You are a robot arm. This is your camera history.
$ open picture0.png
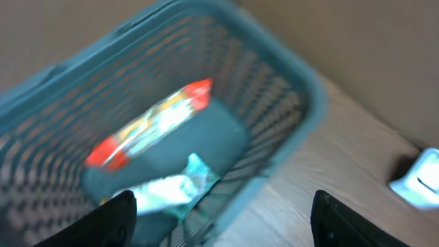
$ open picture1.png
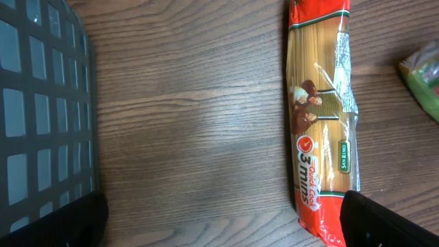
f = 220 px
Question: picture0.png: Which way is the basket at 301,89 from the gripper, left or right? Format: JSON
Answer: {"value": "right"}

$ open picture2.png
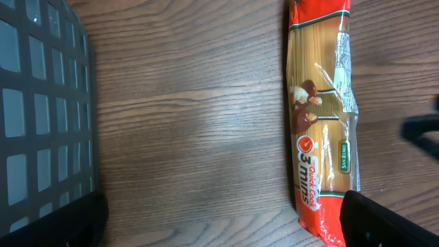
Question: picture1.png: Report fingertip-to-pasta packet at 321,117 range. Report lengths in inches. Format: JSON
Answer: {"value_in": 6.7}

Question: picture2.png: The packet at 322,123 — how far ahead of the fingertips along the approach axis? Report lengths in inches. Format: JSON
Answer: {"value_in": 5.2}

